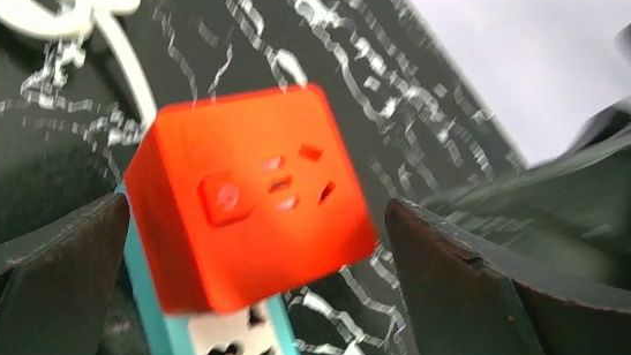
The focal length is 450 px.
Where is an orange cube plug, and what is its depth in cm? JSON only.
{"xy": [247, 198], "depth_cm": 12.9}
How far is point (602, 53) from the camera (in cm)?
32.9
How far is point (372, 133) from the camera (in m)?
0.292
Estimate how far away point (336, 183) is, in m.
0.144
